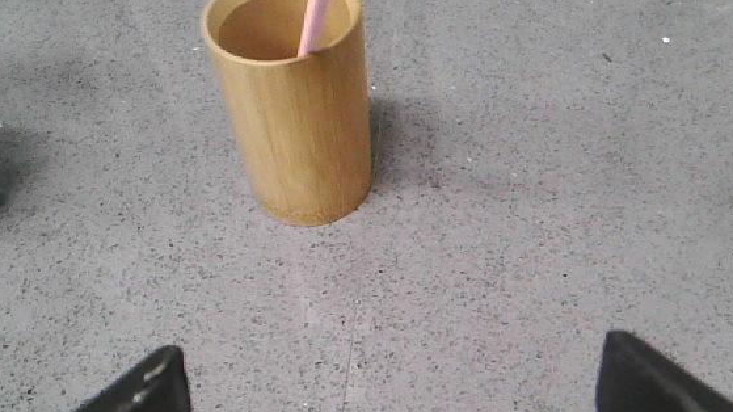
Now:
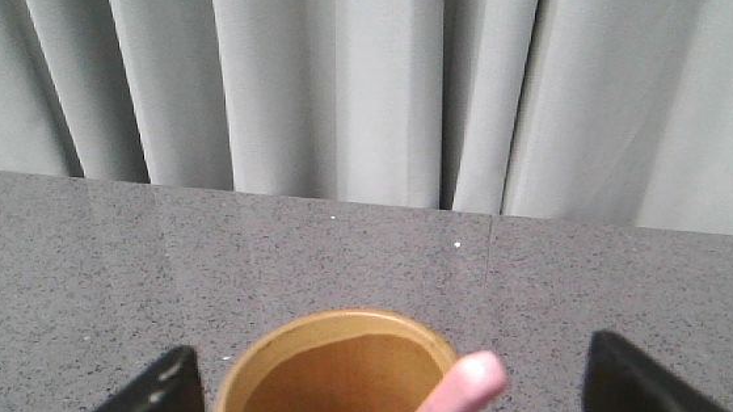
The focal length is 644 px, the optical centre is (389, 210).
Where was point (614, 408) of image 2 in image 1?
on the gripper
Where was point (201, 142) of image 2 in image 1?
out of view
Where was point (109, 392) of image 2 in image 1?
[110, 77]
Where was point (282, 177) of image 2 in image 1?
out of view
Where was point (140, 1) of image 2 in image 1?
out of view
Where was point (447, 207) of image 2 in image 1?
out of view
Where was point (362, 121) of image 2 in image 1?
out of view
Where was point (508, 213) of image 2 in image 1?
out of view
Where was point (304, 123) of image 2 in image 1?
out of view
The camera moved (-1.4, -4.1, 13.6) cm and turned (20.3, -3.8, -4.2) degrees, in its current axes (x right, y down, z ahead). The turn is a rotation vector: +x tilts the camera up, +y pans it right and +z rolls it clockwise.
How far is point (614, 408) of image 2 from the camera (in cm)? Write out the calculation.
Same point in image 1: it moves with the camera, so can't triangulate
Depth by eye ≈ 10.0 cm
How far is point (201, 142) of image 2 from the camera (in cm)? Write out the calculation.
Same point in image 1: out of view, so can't triangulate
Depth by eye ≈ 59.9 cm
